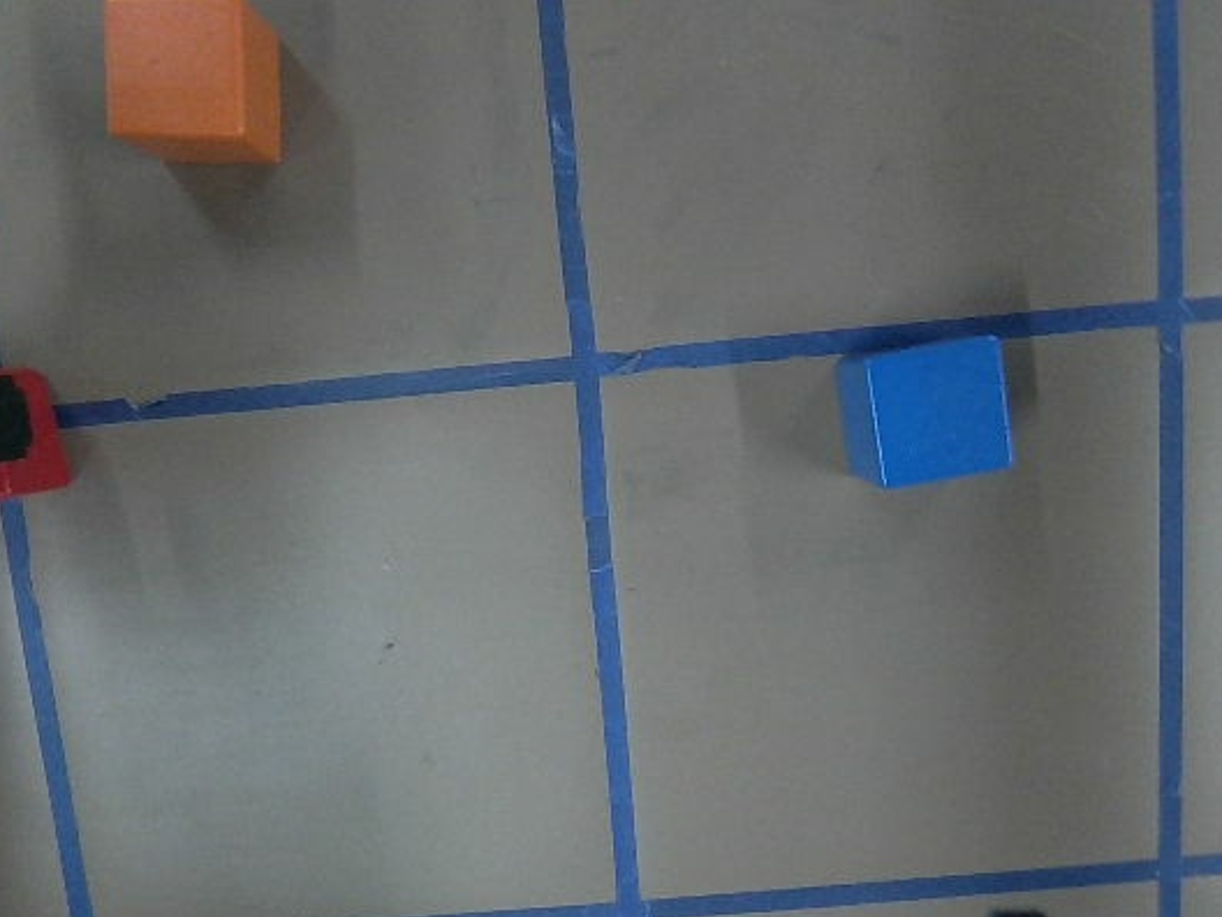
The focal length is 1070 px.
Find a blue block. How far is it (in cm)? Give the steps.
Location: (924, 408)
Endpoints: (845, 426), (1005, 401)
Span in the image = sqrt((1005 - 845)^2 + (426 - 401)^2) = 162 px
Physical span: about 6.0 cm
Distance from the camera = focal length * physical span / span in the image = 1070 * 6.0 / 162 = 39.6 cm
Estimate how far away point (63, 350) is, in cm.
44.2
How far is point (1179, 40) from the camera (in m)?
0.42
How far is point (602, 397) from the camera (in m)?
0.44
